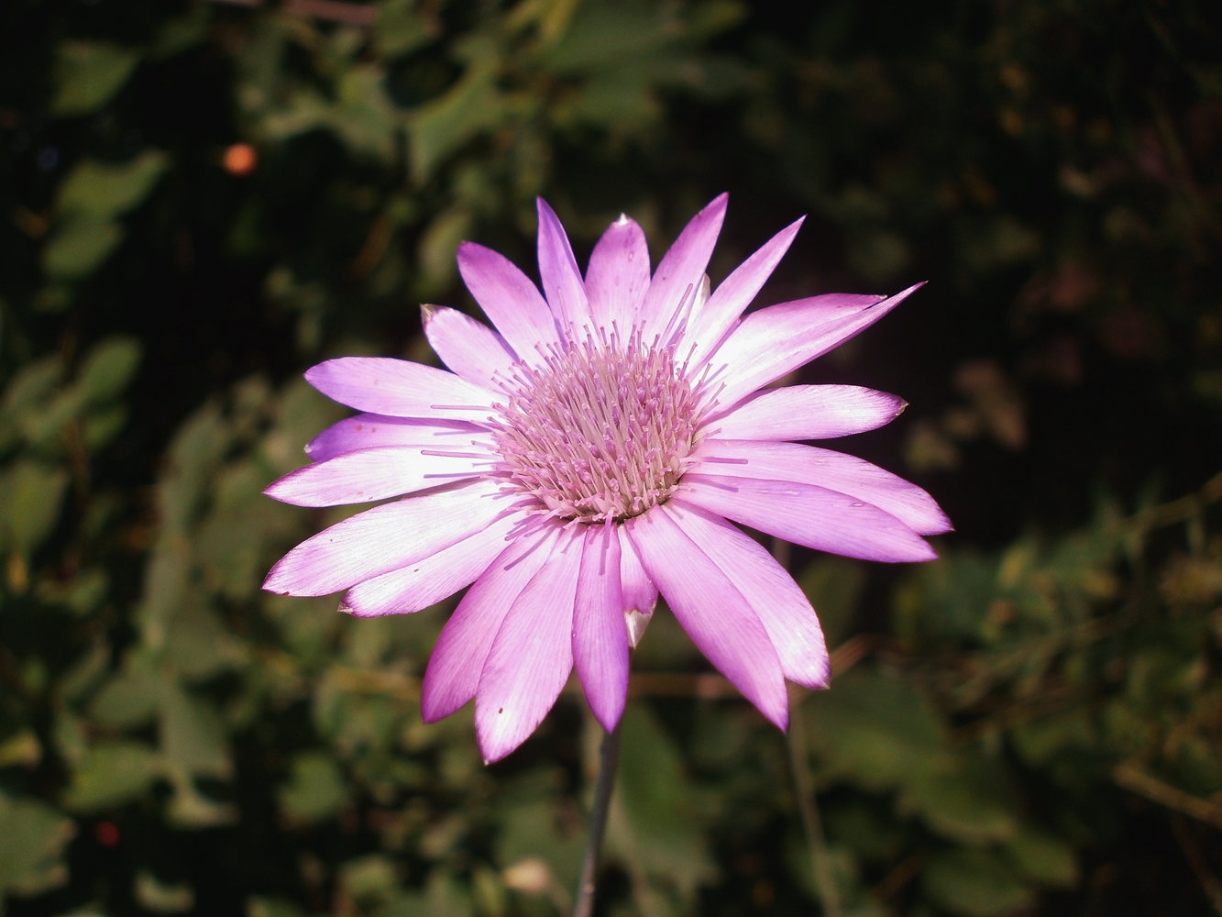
1. For a two-finger grasp, how wide is the pink flower at 601,479? I need it in cm.
4.3
2. How wide must the gripper open to fit around the disk floret at 598,429? I need it in cm.
1.3
3. What's the physical length of the pink petal at 824,476? I need it in cm.
1.6
4. Can u tell how long the petal at 808,516 is
I need it in cm.
1.5
